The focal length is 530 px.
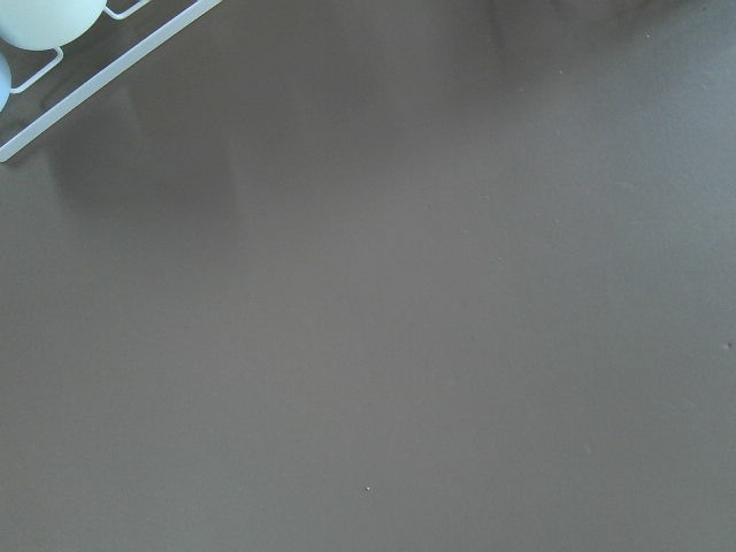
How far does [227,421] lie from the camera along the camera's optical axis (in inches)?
14.81

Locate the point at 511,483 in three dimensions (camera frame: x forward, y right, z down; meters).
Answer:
(0.378, 0.101, 0.145)

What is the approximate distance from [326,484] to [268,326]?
4.69 inches

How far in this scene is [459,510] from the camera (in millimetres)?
378

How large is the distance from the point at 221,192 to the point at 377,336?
5.89 inches

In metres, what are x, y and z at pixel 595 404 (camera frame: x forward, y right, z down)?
(0.378, 0.160, 0.088)

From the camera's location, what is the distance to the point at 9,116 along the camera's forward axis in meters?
0.371

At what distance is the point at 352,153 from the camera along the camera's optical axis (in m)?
0.378

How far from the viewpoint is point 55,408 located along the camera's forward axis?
14.73 inches

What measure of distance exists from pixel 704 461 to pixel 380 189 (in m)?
0.300

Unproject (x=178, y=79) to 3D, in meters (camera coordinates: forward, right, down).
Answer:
(0.376, -0.133, -0.140)

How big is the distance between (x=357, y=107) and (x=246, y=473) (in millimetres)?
269

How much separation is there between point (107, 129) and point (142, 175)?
0.040 m

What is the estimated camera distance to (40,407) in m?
0.374

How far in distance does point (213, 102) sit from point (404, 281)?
184mm

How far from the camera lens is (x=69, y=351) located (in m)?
0.374

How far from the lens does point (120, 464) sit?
0.375 meters

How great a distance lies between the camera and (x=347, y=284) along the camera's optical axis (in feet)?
1.239
